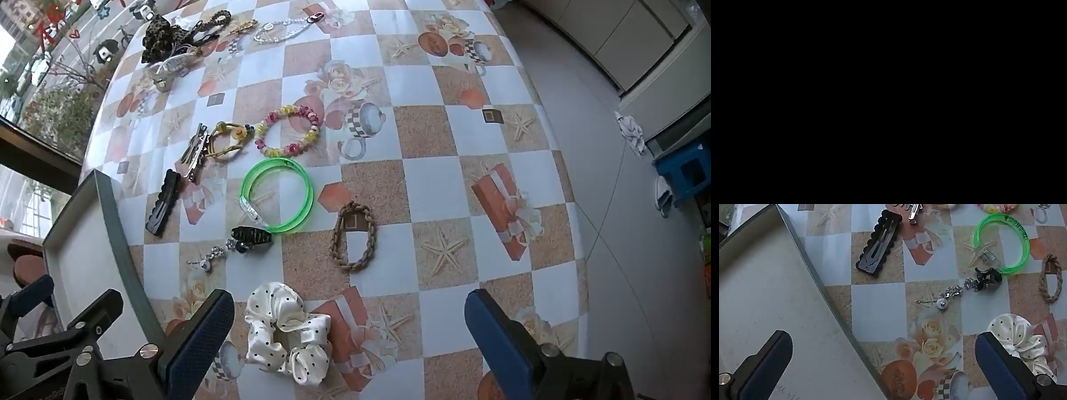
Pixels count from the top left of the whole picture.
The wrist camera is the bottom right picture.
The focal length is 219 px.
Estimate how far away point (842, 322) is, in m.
0.226
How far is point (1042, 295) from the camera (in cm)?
22.8
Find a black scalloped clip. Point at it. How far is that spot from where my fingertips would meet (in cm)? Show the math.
Where the fingertips would meet: pixel (882, 326), depth ~ 13.1 cm
Black scalloped clip: pixel (880, 247), depth ~ 26.0 cm
Ahead = object depth - fingertip depth = 26.0 - 13.1 = 12.9 cm
Right of the fingertips ~ -0.2 cm
Down from the fingertips ~ -6.1 cm
Straight-line distance = sqrt(ahead**2 + right**2 + down**2) = sqrt(12.9**2 + (-0.2)**2 + (-6.1)**2) = 14.3 cm
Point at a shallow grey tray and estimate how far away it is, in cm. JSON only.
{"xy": [780, 310], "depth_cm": 25.3}
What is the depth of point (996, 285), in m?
0.239
